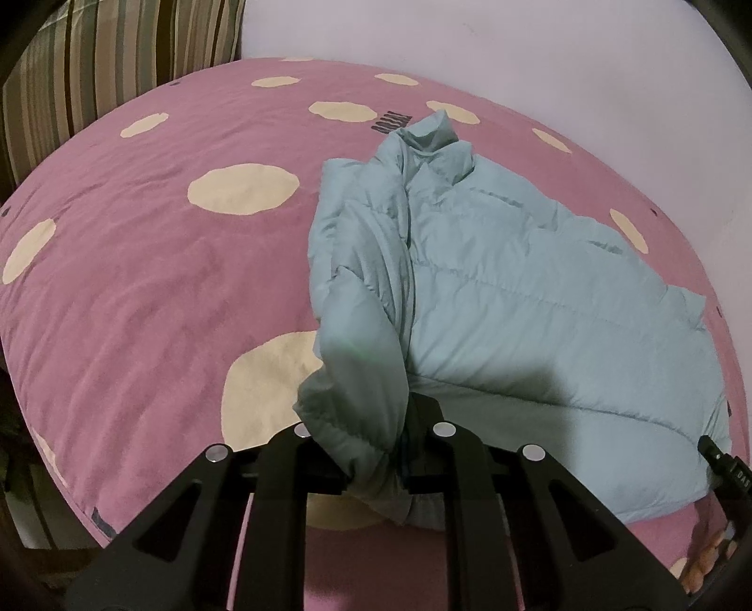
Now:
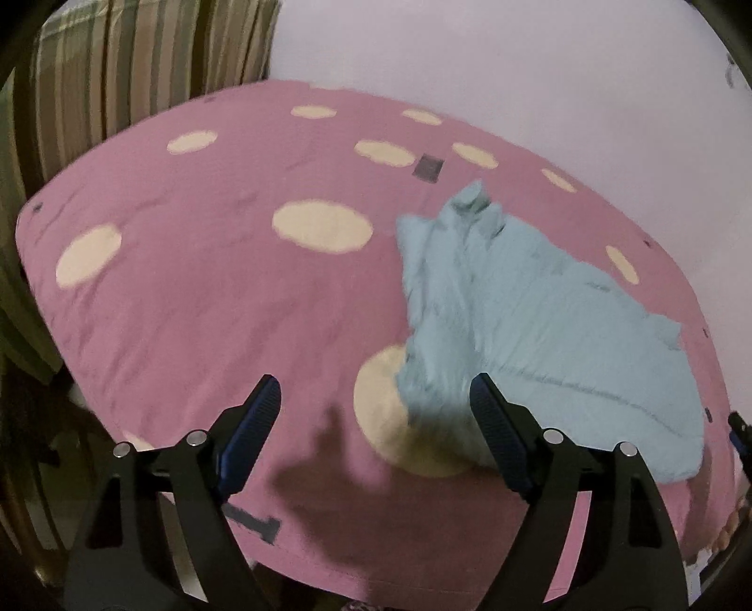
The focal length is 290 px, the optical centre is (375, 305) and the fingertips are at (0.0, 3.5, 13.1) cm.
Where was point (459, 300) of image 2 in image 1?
[385, 261]
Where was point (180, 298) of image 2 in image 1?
[82, 283]
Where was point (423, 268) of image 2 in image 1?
[339, 218]
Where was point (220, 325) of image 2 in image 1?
[107, 310]
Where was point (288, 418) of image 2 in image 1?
[147, 428]
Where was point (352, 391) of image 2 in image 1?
[220, 397]
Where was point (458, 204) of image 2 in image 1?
[408, 137]
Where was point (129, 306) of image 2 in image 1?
[43, 295]
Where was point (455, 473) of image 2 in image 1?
[358, 527]
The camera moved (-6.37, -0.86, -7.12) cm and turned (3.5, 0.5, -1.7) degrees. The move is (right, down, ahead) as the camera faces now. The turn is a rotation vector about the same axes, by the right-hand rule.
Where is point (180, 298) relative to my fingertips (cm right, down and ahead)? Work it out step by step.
Same point in image 1: (82, 283)
Lens distortion: too large to triangulate
Depth ~ 20.8 cm
Right of the camera ~ -16.8 cm
Down from the camera ~ -0.6 cm
Offset = (right, down, depth) - fingertips = (-16.8, -0.6, 20.8) - (0.0, 3.5, 13.1) = (-16.8, -4.1, 7.7) cm
Would the fingertips close on that exact spot? no
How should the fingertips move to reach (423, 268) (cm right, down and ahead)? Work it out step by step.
Same point in image 1: (339, 218)
Lens distortion: small
With the camera's turn undone = (339, 218) rotated by (-3.5, -0.5, 1.7) degrees = (339, 236)
Disparity in x = 339 - 423 = -84 px
Pixels from centre = 339 - 375 = -36 px
Depth = (focal length * move right - pixels from centre * move ahead) / disparity = (290 * (-6.37) - (-36) * (-7.12)) / (-84) = (-1847.3 - 256.32) / (-84) = -2103.62 / (-84) = 25.0 cm
Right of the camera = (x - centre x) * depth / focal length = (423 - 375) * 25.0 / 290 = 4.1 cm
Down from the camera = (y - centre y) * depth / focal length = (268 - 305) * 25.0 / 290 = -3.2 cm
Offset = (right, down, depth) - fingertips = (4.1, -3.2, 25.0) - (0.0, 3.5, 13.1) = (4.1, -6.7, 11.9) cm
Would the fingertips close on that exact spot? no
